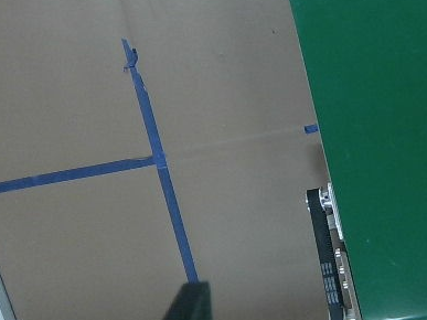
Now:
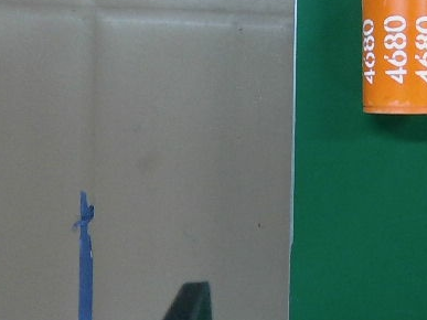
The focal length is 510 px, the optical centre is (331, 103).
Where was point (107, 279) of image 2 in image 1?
[163, 106]
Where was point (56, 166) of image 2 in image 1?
[96, 22]
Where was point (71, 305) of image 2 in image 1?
[140, 134]
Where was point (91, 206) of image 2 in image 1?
[133, 49]
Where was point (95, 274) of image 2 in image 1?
[152, 104]
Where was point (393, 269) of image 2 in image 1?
[382, 15]
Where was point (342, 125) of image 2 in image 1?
out of view
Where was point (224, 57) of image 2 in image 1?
out of view
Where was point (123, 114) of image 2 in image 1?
out of view
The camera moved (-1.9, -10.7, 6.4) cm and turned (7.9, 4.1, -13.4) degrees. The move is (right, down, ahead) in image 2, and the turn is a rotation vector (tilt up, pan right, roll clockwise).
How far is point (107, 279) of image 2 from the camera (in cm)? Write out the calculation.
Match in image 1: (163, 106)
Lens distortion: small
With the camera's turn undone = (163, 106) rotated by (-7.9, -4.1, 13.4) degrees = (117, 132)
Shift in y = 132 − 279 = -147 px
Pixels from centre = 132 − 103 = 29 px
Depth = (focal length × move down − pixels from centre × move ahead) / shift = (510 × (-10.7) − 29 × 6.4) / (-147) = (-5457 − 185.6) / (-147) = -5642.6 / (-147) = 38.4 cm
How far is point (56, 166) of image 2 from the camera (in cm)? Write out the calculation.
Match in image 1: (96, 22)
Lens distortion: small
With the camera's turn undone = (96, 22) rotated by (-7.9, -4.1, 13.4) degrees = (73, 34)
Shift in y = 34 − 166 = -132 px
Pixels from centre = 34 − 103 = -69 px
Depth = (focal length × move down − pixels from centre × move ahead) / shift = (510 × (-10.7) − (-69) × 6.4) / (-132) = (-5457 − (-441.6)) / (-132) = -5015.4 / (-132) = 38.0 cm
